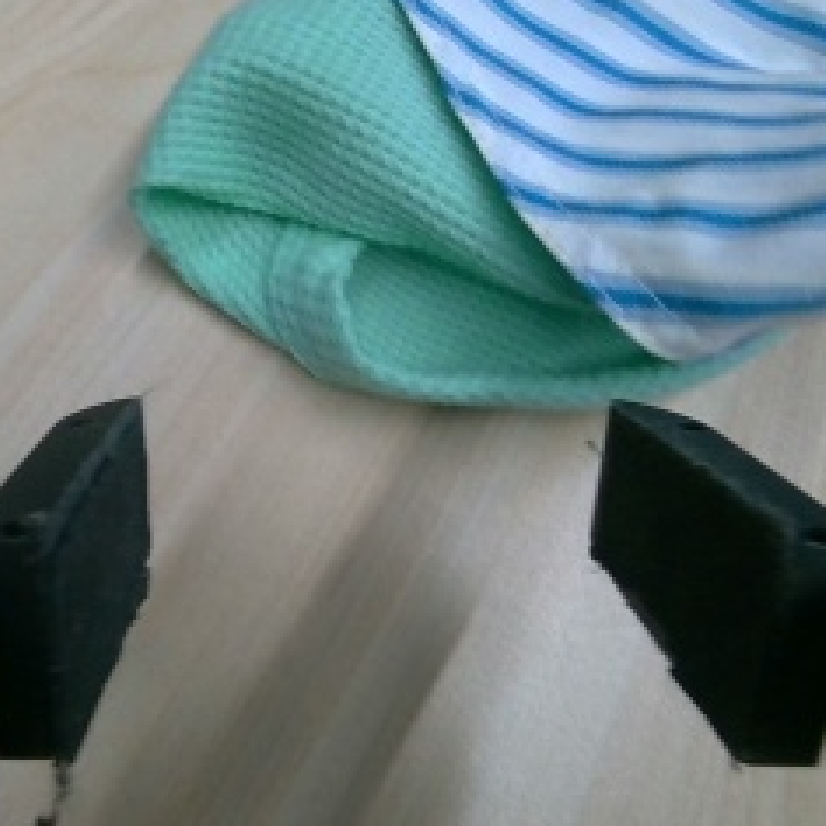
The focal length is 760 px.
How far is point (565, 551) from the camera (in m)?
0.13
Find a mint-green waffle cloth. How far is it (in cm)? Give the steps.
Pixel: (327, 211)
Edge pixels: (204, 53), (563, 408)
Size in the image = √((563 − 204)² + (408 − 53)²) = 505 px
Actual size ≈ 8.8 cm
Depth = focal length × actual size / size in the image = 760 × 8.8 / 505 = 13.2 cm
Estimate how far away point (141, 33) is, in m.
0.16
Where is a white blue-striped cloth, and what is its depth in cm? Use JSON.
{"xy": [698, 117], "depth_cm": 13.4}
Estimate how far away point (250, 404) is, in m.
0.14
